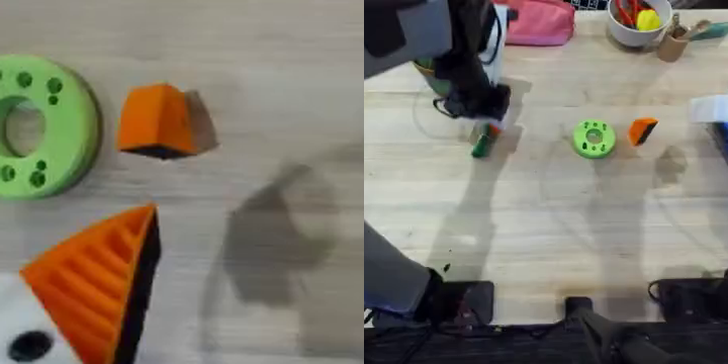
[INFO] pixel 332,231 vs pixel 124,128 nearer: Pixel 124,128.
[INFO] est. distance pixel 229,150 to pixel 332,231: 0.082 m.
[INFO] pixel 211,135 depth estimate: 0.367 m.
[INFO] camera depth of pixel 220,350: 0.363 m.
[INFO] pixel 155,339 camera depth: 0.373 m.
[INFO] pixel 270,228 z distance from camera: 0.357 m.
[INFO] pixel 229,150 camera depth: 0.364 m.
